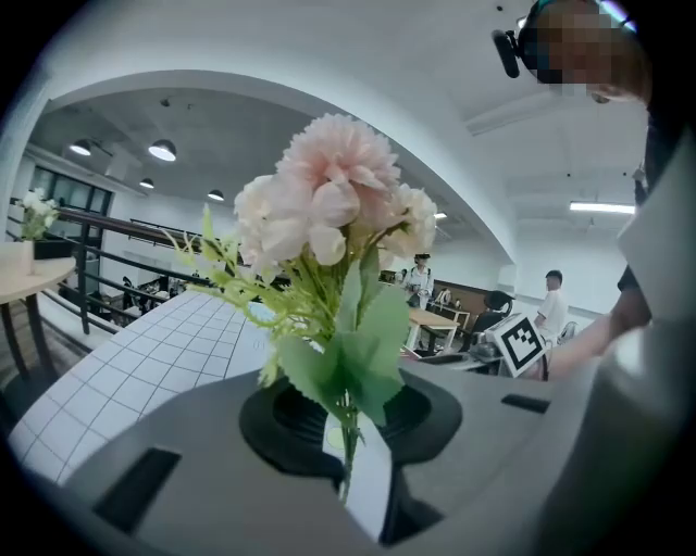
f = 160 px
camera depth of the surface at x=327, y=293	10.2 cm.
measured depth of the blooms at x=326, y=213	8.4 cm.
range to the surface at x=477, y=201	183.7 cm.
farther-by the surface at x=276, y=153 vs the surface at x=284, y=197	276.9 cm.
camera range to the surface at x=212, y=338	36.7 cm.
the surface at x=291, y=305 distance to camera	10.4 cm.
